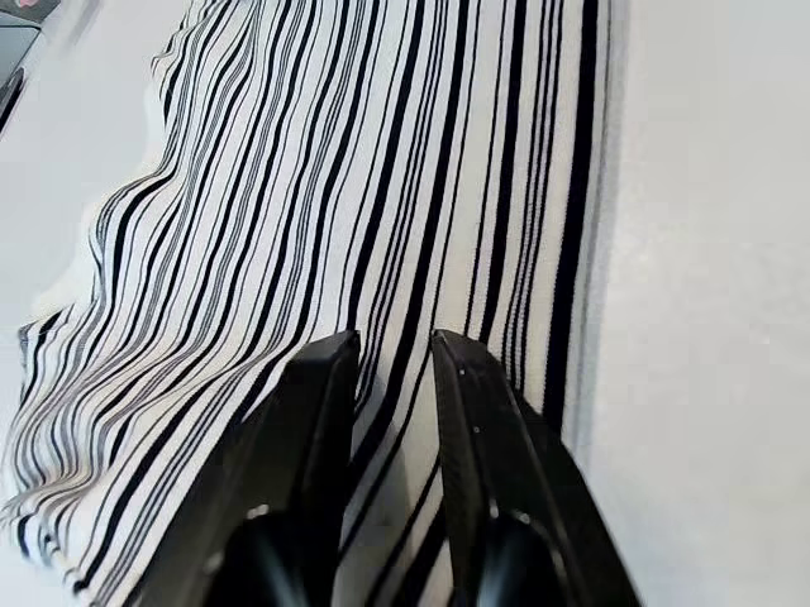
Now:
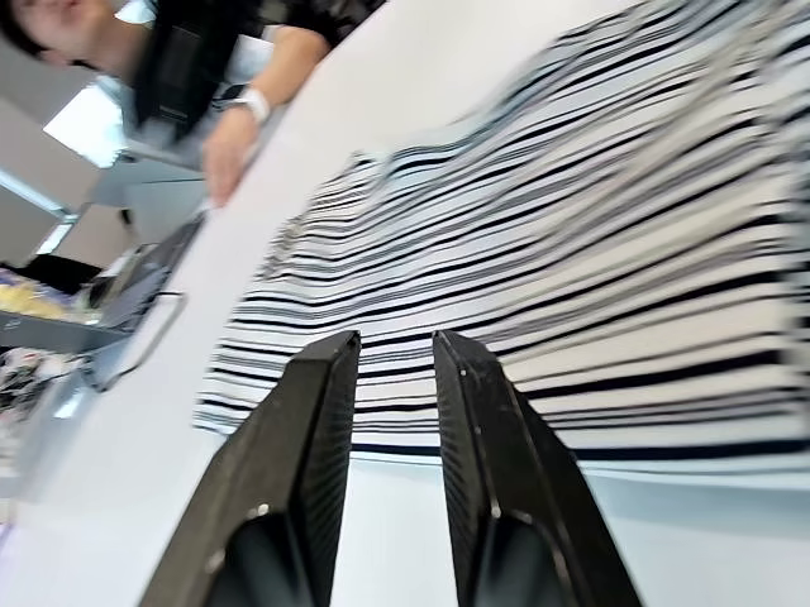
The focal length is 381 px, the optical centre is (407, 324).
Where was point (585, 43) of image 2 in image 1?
out of view
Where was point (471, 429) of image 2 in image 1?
on the gripper
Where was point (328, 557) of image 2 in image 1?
on the gripper
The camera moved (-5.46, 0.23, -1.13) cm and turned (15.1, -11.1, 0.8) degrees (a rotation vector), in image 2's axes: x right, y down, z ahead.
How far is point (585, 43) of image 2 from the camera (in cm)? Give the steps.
Same point in image 1: out of view, so can't triangulate
Depth by eye ≈ 23.3 cm
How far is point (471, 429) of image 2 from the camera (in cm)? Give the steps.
Same point in image 1: it moves with the camera, so can't triangulate
Depth by eye ≈ 6.3 cm
